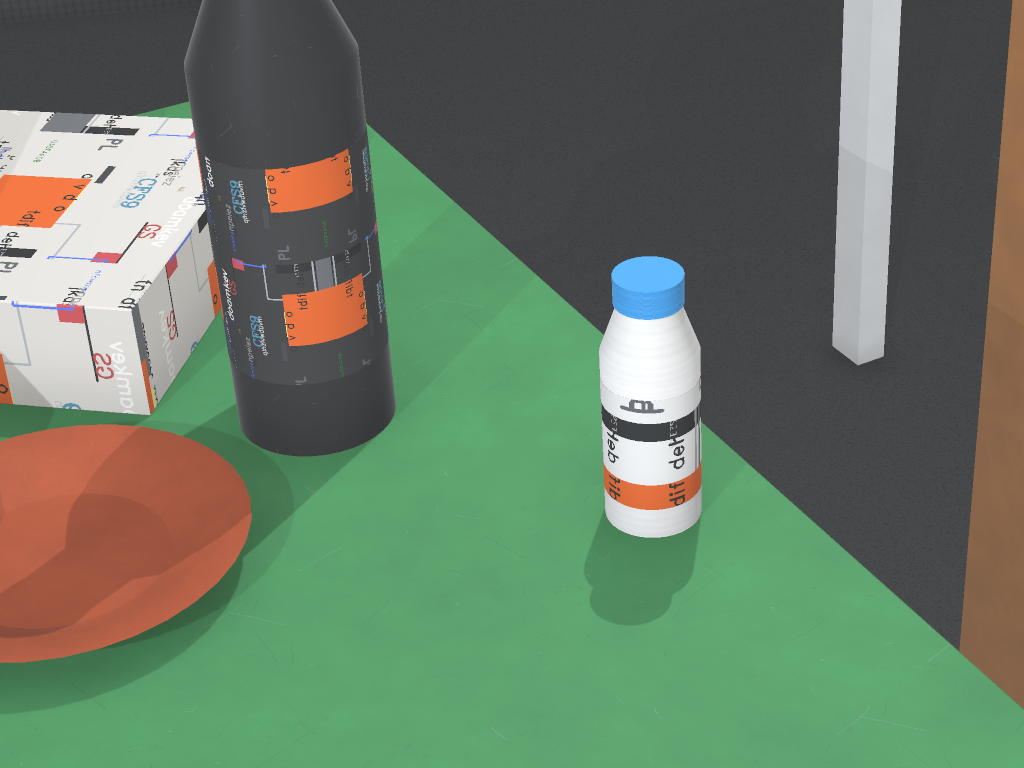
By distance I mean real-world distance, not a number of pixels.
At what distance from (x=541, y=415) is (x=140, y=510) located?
7.64 inches

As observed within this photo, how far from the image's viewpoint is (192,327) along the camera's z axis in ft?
3.381

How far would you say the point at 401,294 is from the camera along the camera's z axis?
1.071 meters

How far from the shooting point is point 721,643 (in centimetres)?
81.9

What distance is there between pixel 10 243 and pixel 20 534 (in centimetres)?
18.2

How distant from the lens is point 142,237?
101.3cm

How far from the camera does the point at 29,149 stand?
1.107 metres

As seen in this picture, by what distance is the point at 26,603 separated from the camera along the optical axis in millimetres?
859

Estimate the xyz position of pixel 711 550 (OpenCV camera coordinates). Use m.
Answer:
(0.086, 0.072, 0.871)

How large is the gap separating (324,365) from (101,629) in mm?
166

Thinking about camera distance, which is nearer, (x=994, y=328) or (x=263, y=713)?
(x=263, y=713)

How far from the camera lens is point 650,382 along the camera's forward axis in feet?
2.747

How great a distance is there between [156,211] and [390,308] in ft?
0.427

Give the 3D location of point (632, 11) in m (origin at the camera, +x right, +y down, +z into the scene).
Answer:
(0.219, -0.678, 3.683)

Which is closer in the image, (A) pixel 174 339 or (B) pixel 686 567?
(B) pixel 686 567

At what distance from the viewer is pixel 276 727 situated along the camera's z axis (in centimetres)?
79.2

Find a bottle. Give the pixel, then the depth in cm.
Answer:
(650, 402), 84.2 cm

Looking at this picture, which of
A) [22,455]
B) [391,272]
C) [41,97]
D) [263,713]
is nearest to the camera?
[263,713]
